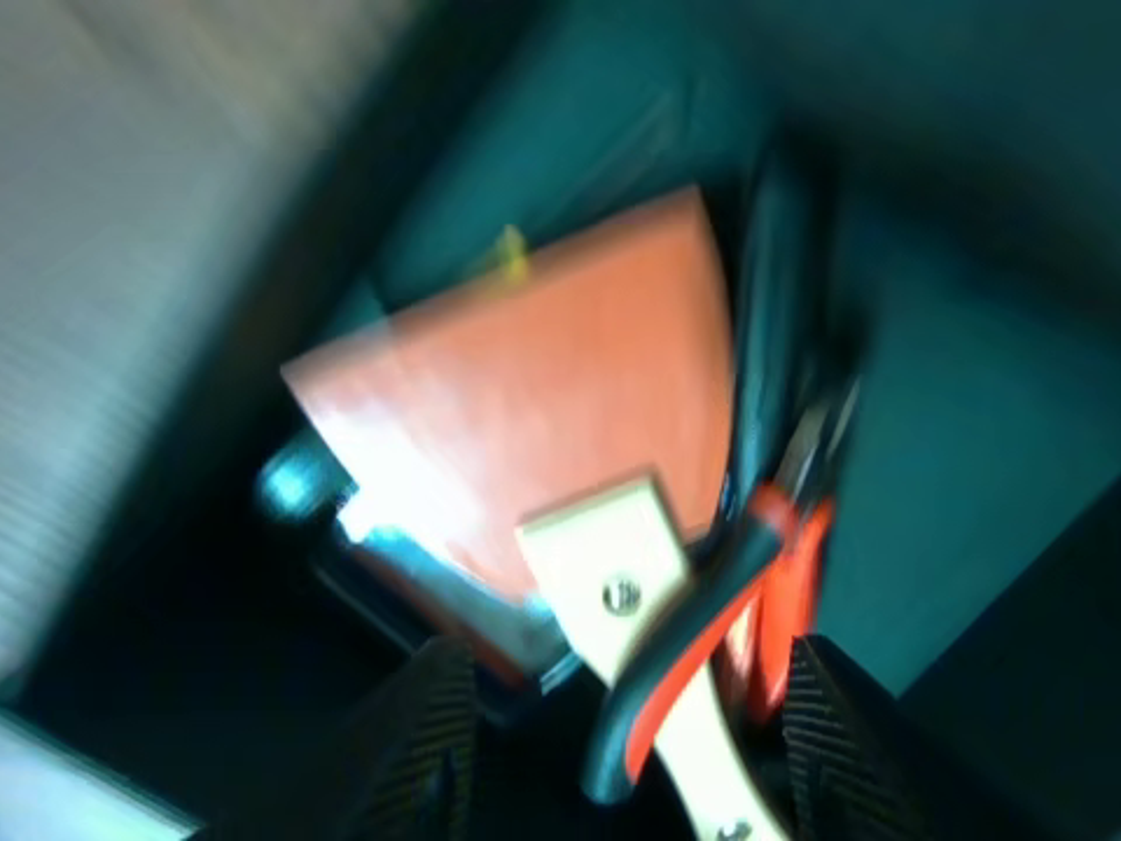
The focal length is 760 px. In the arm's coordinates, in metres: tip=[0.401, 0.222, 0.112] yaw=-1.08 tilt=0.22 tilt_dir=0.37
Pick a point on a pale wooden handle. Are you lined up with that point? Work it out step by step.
Pale wooden handle: pixel (601, 545)
Going straight down, the gripper lands at: (620, 495)
Error right in the image ≈ -0.004 m
Error up in the image ≈ -0.012 m
Image right, in the arm's axes = (cos(yaw), sin(yaw)) = (cos(-1.08), sin(-1.08)) = (0.471, -0.882)
Image up, in the arm's axes = (-sin(yaw), cos(yaw)) = (0.882, 0.471)
Move = error right × image right + error up × image up = -0.004 × (0.471, -0.882) + (-0.012) × (0.882, 0.471) = (-0.012, -0.002) m
Goal = tip + move = (0.401, 0.222) + (-0.012, -0.002) = (0.389, 0.220) m
Length of the move = √((-0.012)² + (-0.002)²) = 0.012 m
Lined up (within 0.02 m)? 0.012 < 0.02, so yes
